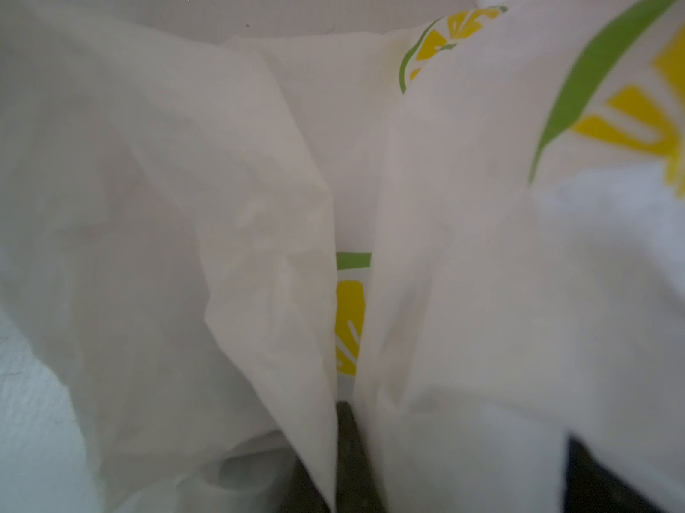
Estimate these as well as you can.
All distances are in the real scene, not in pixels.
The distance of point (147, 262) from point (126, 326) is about 28 mm.
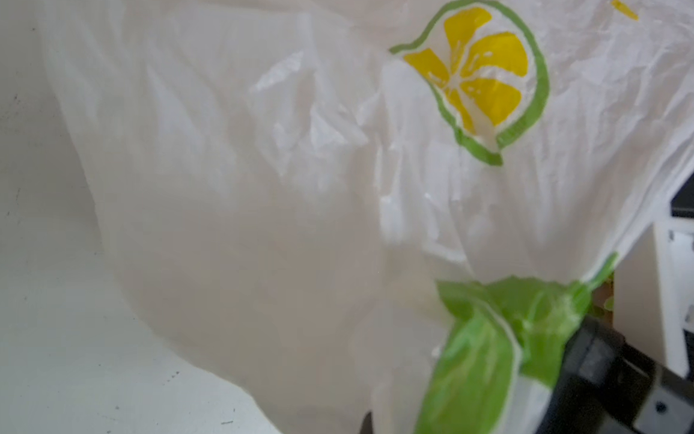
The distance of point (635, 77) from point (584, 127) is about 25 mm.
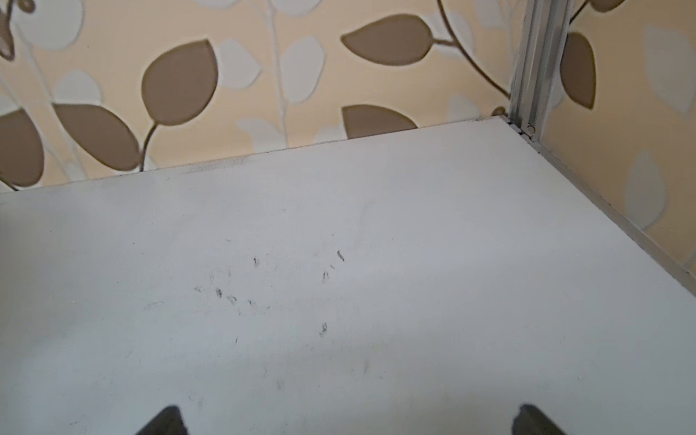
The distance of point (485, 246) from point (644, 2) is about 258 mm.
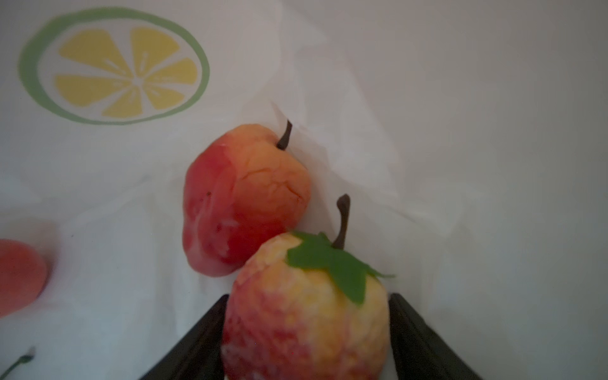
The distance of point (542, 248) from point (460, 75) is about 107 mm.
